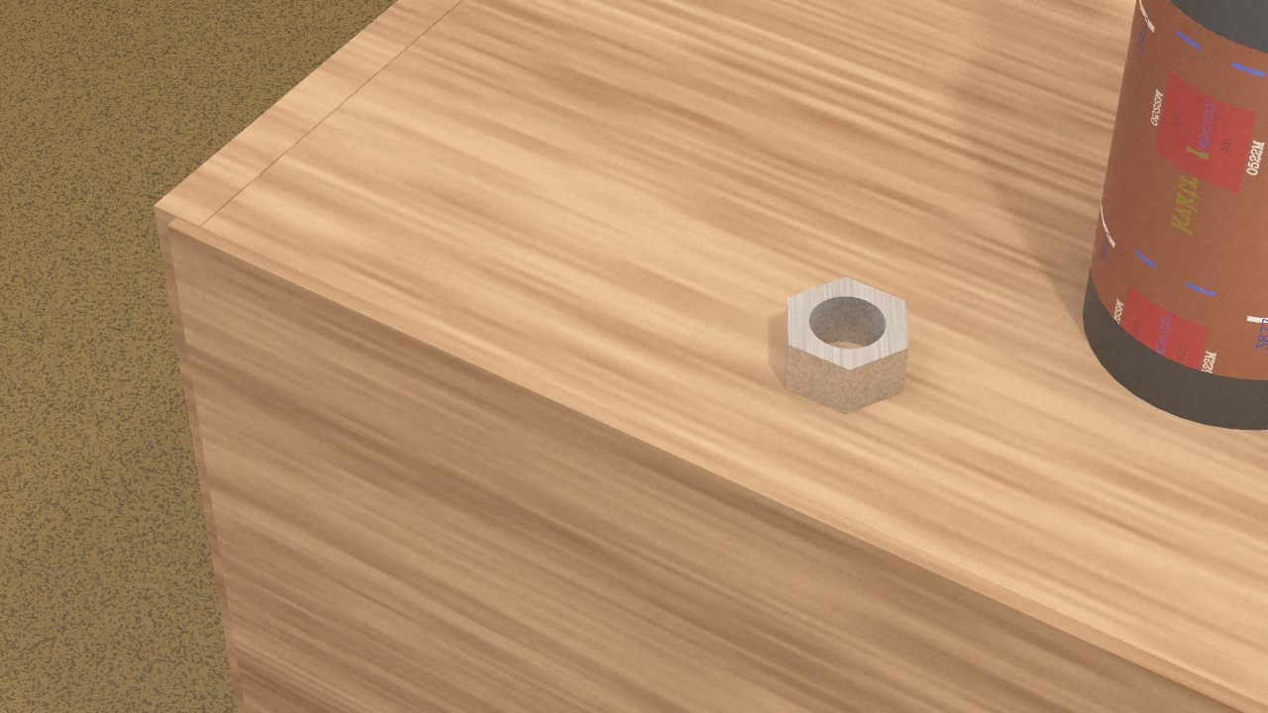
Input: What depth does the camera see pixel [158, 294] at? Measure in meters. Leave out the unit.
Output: 1.339
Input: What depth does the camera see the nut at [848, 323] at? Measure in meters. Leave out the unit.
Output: 0.553
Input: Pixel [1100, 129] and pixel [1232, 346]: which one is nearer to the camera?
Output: pixel [1232, 346]
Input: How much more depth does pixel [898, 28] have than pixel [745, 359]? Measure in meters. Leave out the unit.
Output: 0.089
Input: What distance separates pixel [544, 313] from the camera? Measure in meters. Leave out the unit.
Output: 0.564
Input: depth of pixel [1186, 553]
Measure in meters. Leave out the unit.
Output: 0.512
